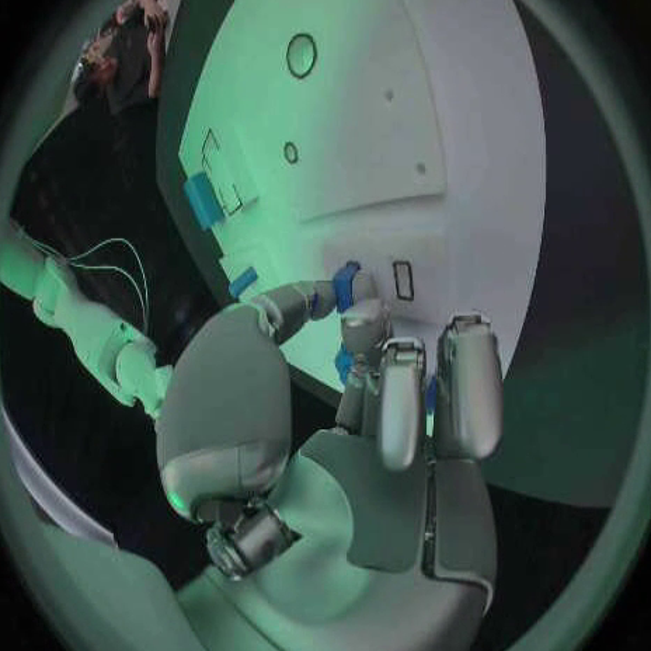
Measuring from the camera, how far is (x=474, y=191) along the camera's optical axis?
62mm

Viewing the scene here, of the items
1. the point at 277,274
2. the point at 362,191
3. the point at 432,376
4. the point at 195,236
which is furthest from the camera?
the point at 195,236

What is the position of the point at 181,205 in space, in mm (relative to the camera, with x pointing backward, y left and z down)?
(-327, 327, -217)

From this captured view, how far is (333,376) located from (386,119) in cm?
26.4

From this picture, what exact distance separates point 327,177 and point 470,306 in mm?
106

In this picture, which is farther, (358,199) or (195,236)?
(195,236)

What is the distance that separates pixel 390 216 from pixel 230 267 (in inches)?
10.33

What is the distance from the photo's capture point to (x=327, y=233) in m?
0.132

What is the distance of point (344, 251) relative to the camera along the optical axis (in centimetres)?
13.0

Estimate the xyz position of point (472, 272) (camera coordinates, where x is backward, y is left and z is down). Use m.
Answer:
(-0.084, -0.079, -0.023)

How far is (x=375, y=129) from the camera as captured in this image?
0.071 metres

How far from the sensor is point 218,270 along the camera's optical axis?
37.3 centimetres

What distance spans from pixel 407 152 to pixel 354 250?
62 millimetres

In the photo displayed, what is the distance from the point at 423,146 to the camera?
6.3 cm

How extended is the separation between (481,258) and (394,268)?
0.051 meters

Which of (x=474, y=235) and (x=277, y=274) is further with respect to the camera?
(x=277, y=274)

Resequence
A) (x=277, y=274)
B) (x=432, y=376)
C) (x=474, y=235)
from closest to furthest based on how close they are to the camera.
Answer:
(x=474, y=235)
(x=432, y=376)
(x=277, y=274)

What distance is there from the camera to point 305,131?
91 millimetres

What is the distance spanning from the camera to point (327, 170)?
0.099 meters

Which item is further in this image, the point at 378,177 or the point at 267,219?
the point at 267,219

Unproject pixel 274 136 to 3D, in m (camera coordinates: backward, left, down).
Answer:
(-0.105, 0.036, -0.105)

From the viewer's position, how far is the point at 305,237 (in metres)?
0.149

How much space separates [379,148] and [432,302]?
0.250 feet
